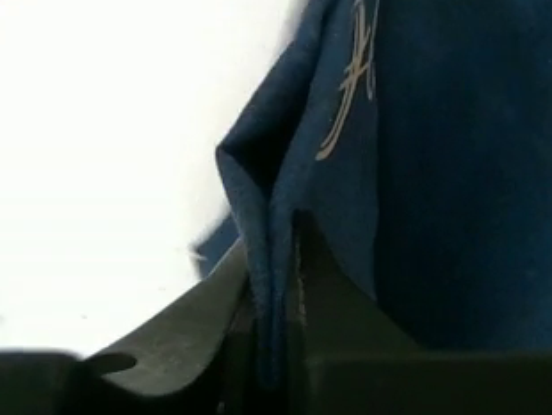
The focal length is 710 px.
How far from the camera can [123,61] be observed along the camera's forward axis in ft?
1.251

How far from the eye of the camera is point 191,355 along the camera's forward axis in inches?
3.17

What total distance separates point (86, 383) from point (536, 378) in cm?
2.2

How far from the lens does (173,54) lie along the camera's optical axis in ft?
1.199

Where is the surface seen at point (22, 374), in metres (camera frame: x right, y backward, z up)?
(-0.012, -0.036, -0.008)

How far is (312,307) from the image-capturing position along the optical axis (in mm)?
95

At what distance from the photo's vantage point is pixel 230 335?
8.7 cm

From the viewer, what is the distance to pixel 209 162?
1.122ft

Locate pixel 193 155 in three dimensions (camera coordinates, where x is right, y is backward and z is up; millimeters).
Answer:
(-40, -347, 26)

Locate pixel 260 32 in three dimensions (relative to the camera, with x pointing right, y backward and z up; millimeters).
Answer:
(-7, -342, 86)

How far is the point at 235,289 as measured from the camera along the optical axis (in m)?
0.104

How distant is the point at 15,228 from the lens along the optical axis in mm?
394

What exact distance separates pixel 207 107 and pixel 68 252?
105 mm

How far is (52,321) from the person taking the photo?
369mm

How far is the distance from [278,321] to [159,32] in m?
0.305
